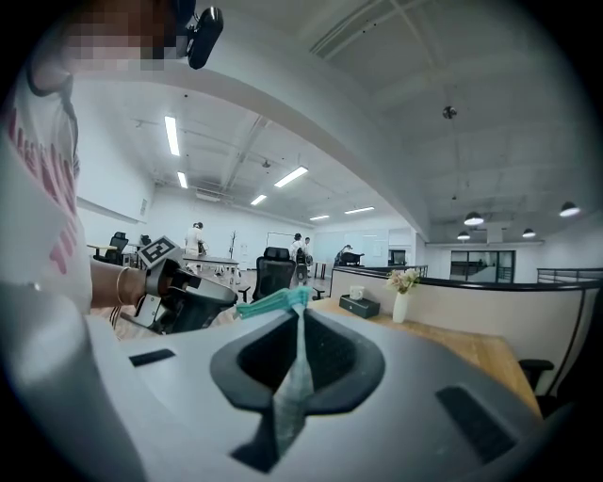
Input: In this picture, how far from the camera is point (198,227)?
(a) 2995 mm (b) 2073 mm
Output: a
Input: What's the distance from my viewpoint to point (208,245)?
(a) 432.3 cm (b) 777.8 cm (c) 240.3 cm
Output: a
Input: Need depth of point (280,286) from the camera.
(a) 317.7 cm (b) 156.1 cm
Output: b
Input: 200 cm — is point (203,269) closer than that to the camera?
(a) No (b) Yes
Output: a
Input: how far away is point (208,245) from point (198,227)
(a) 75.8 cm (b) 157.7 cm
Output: b
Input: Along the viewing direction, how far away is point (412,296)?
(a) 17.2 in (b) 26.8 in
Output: b
